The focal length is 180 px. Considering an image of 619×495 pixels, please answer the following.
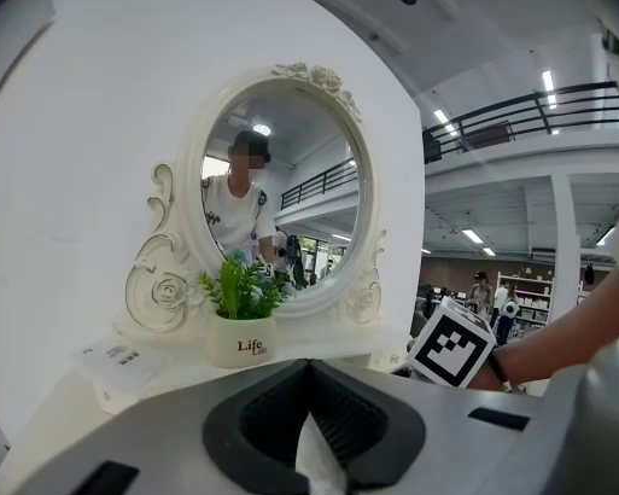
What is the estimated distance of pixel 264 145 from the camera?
400 millimetres

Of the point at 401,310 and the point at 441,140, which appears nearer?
the point at 401,310

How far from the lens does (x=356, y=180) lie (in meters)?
0.569

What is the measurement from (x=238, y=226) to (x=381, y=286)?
479 mm

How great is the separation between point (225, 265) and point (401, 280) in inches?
24.79

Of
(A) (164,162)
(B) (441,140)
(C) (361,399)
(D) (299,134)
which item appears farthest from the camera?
(B) (441,140)

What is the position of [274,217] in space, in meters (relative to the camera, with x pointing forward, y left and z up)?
(0.411, 0.079, 0.068)

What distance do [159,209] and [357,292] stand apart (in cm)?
52.5

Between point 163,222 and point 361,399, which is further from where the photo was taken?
point 163,222

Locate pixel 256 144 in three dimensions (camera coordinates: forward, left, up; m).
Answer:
(0.388, 0.121, 0.239)

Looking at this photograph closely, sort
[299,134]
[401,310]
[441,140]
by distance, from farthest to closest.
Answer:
[441,140] → [401,310] → [299,134]

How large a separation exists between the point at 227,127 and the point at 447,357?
0.521 m

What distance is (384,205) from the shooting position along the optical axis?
0.581 meters

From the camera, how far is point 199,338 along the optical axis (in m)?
0.301

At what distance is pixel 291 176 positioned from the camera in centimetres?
44.1

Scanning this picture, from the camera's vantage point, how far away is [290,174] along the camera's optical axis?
0.440 metres

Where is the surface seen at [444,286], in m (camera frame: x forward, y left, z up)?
(4.862, -4.276, -1.150)

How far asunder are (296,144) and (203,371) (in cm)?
52.6

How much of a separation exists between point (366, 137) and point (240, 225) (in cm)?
47.7

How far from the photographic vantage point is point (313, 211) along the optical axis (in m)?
0.471

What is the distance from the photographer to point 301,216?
45.1 cm

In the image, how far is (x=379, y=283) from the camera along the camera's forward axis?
0.566m

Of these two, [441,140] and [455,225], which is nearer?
[441,140]
